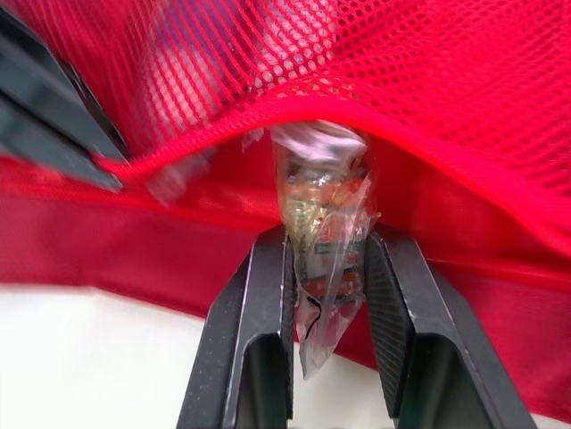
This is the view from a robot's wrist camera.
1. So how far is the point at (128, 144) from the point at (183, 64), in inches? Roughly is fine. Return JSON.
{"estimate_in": 1}
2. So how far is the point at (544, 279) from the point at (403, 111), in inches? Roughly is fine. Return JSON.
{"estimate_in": 2}
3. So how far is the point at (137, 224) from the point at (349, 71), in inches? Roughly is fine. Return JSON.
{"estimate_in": 3}
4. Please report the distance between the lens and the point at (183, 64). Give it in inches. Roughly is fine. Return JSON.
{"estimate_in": 4}
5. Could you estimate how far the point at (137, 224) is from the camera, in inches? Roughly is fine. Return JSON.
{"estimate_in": 4}
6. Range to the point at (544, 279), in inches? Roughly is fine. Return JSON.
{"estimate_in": 3}
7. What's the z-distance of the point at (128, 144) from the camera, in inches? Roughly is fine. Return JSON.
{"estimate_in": 4}
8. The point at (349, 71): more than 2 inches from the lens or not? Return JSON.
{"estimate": true}
